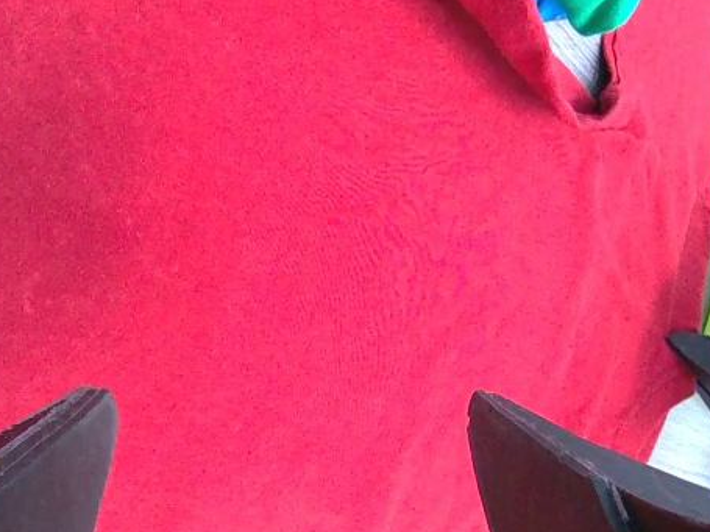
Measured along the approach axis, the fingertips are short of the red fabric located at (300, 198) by 11.6 cm.
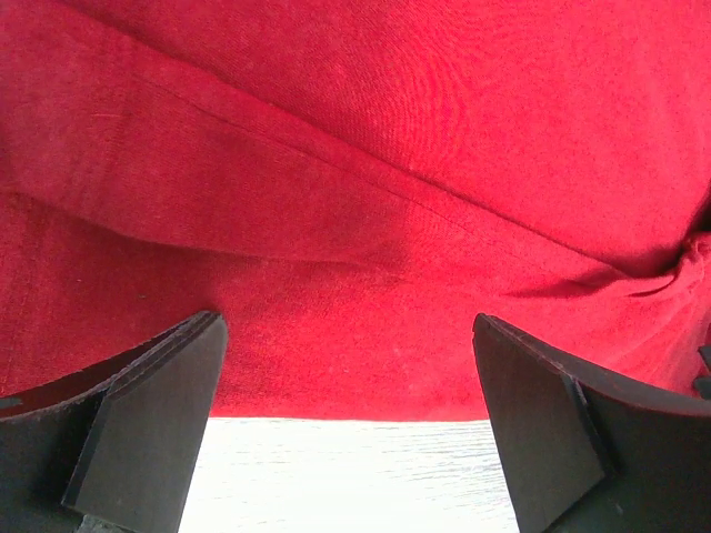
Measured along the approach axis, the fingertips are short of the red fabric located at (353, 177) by 4.3 cm.
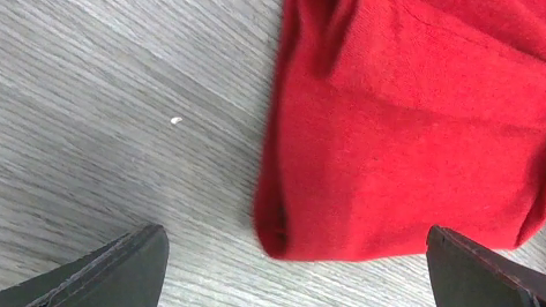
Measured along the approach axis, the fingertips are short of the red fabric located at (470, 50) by 10.1 cm.
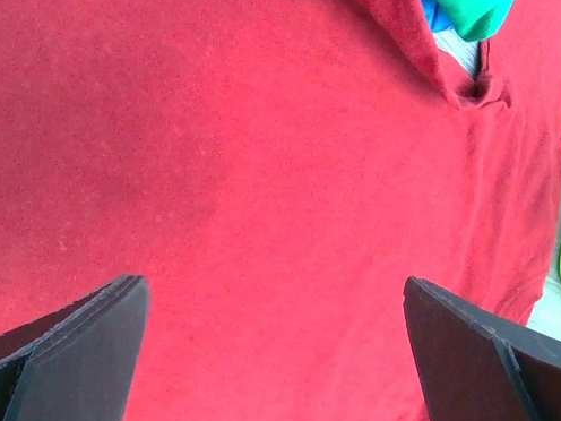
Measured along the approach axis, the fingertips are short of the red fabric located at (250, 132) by 11.4 cm.
